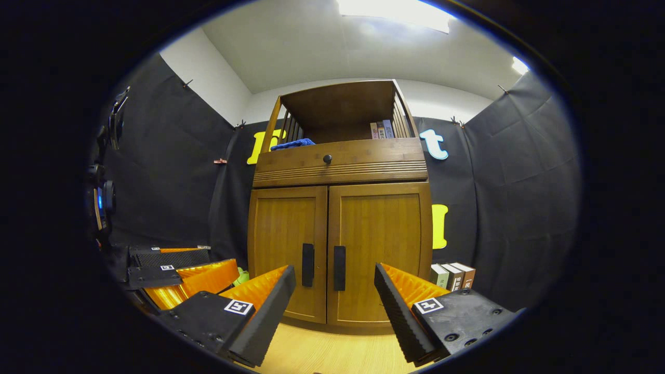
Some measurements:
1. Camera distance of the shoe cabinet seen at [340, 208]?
~0.447 m
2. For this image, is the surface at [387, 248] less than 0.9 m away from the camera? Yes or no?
yes
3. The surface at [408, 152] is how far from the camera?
~0.441 m
